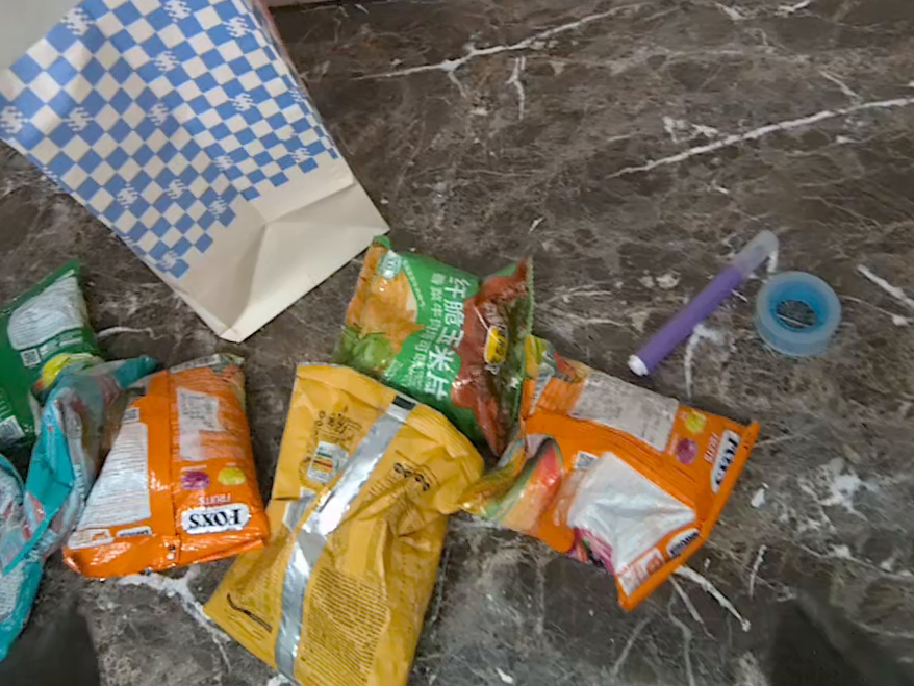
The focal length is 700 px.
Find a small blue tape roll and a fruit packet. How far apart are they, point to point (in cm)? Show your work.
Small blue tape roll: at (793, 286), depth: about 46.5 cm
Fruit packet: at (433, 334), depth: about 48.4 cm
Offset in the image plane: about 24.1 cm
Depth offset = 48.4 - 46.5 = 1.9 cm
Straight-line distance = sqrt(offset in the image plane^2 + depth offset^2) = sqrt(24.1^2 + 1.9^2) = 24.2 cm
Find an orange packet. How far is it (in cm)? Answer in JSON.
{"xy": [176, 503], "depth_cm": 46.3}
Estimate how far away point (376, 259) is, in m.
0.53
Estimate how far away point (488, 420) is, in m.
0.46
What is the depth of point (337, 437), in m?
0.46
